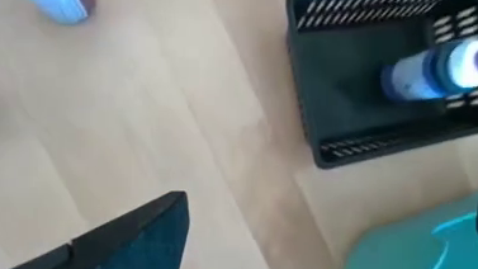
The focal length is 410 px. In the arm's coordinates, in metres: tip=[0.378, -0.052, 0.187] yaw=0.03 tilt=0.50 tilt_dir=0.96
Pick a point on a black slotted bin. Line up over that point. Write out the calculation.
Black slotted bin: at (326, 105)
Where the gripper would land: (228, 176)
Offset right in the image ≈ 0.075 m
Offset up in the image ≈ 0.054 m
Image right, in the arm's axes = (cos(yaw), sin(yaw)) = (cos(0.03), sin(0.03)) = (1.000, 0.030)
Image up, in the arm's axes = (-sin(yaw), cos(yaw)) = (-0.030, 1.000)
Move = offset right × image right + offset up × image up = 0.075 × (1.000, 0.030) + 0.054 × (-0.030, 1.000) = (0.073, 0.056) m
Goal = tip + move = (0.378, -0.052) + (0.073, 0.056) = (0.451, 0.004) m
Length of the move = √(0.073² + 0.056²) = 0.092 m
Lined up already (within 0.02 m)? 0.092 ≥ 0.02, so no
